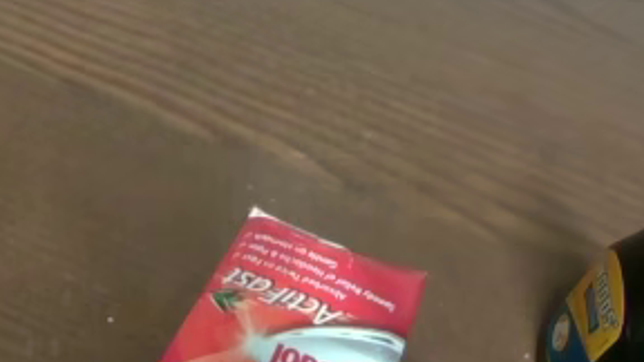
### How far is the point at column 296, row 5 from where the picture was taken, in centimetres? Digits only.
42.5

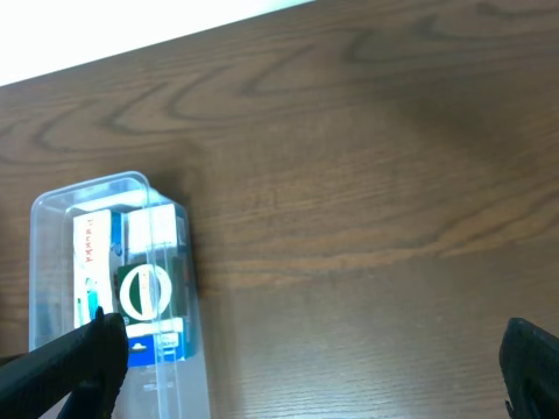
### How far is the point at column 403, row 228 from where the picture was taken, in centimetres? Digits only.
39.8

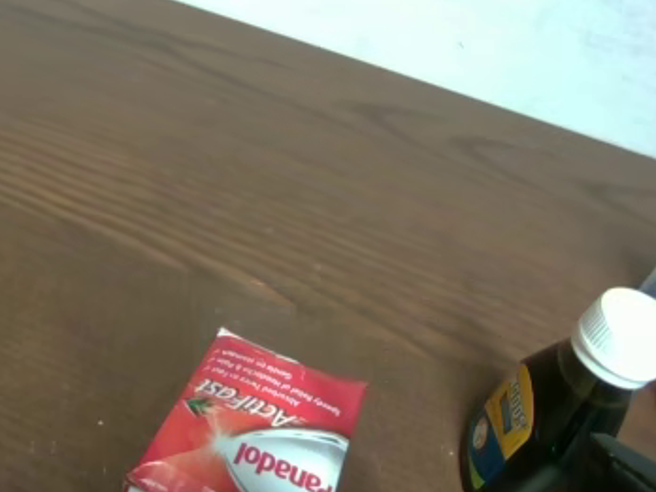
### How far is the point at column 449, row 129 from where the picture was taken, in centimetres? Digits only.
54.7

